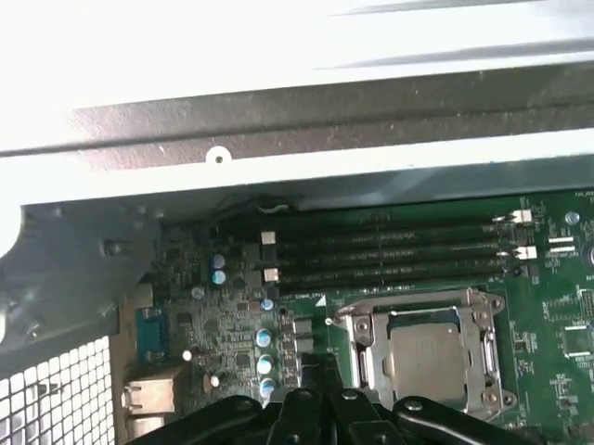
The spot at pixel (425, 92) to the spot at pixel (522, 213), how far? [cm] about 16.5 cm
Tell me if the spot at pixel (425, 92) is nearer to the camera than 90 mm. yes
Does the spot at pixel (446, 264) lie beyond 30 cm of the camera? no
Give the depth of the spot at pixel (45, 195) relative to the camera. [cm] about 7.3 cm
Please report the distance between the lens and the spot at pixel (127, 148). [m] about 0.073 m
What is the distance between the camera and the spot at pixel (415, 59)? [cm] about 24.8 cm
